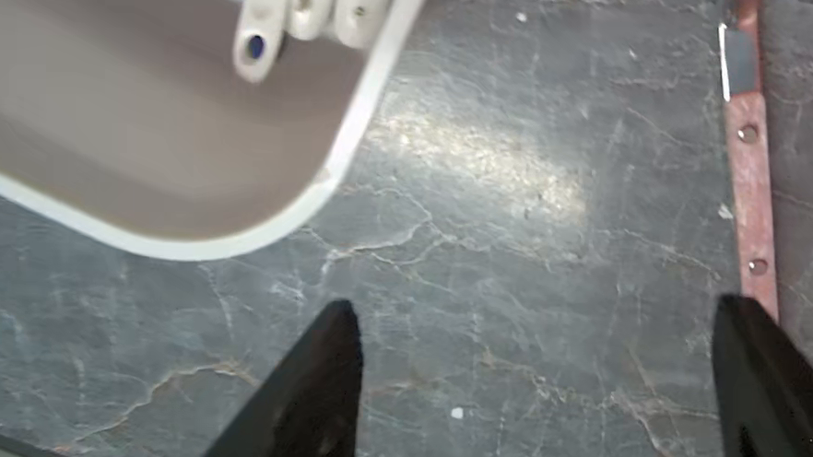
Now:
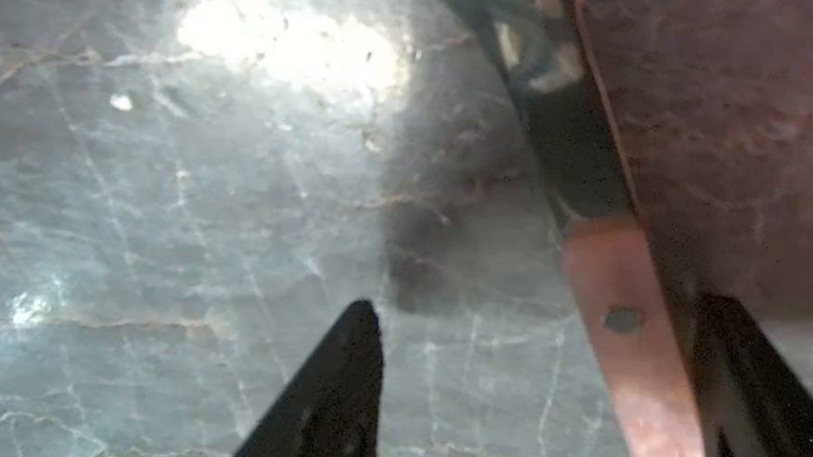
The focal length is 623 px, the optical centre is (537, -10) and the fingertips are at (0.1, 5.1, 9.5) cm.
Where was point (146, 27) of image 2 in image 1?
out of view
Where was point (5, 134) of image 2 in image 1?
[457, 26]
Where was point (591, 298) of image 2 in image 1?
[735, 123]
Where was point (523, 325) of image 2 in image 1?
[681, 158]
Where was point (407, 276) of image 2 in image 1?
[630, 124]
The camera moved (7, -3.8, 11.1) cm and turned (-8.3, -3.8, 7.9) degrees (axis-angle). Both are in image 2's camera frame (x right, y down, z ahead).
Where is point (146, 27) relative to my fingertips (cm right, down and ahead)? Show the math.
Match in image 1: out of view, so can't triangulate
Depth by eye ≈ 8.9 cm
Right of the camera = (x - centre x) · depth / focal length = (146 - 537) · 8.9 / 623 = -5.6 cm
Down from the camera = (y - centre y) · depth / focal length = (27 - (-10)) · 8.9 / 623 = 0.5 cm
From the fingertips = (right, down, depth) - fingertips = (-5.6, 0.5, 8.9) - (0.1, 5.1, 9.5) = (-5.7, -4.6, -0.6) cm
Between the fingers? no
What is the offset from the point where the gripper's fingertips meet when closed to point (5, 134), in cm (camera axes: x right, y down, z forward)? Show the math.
Match in image 1: (457, 26)
Lens distortion: small
Corrected for the turn = (457, 26) rotated by (8.3, 3.8, -7.9) degrees = (498, -56)
Shift in x = 498 - 5 = 493 px
Pixels from centre = 498 - 537 = -39 px
Depth = (focal length · move right - pixels from centre · move ahead) / shift = (623 · 7 - (-39) · 11.1) / 493 = (4361 - (-432.9)) / 493 = 4793.9 / 493 = 9.7 cm
Right of the camera = (x - centre x) · depth / focal length = (5 - 537) · 9.7 / 623 = -8.3 cm
Down from the camera = (y - centre y) · depth / focal length = (134 - (-10)) · 9.7 / 623 = 2.2 cm
From the fingertips = (right, down, depth) - fingertips = (-8.3, 2.2, 9.7) - (0.1, 5.1, 9.5) = (-8.4, -2.9, 0.2) cm
Between the fingers? no
